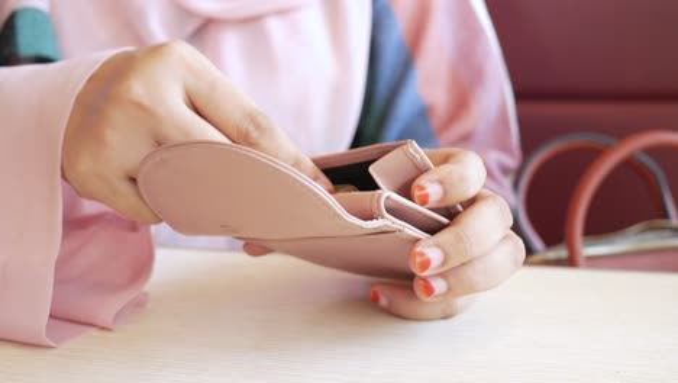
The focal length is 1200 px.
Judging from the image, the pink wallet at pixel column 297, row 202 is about 125 millimetres long.
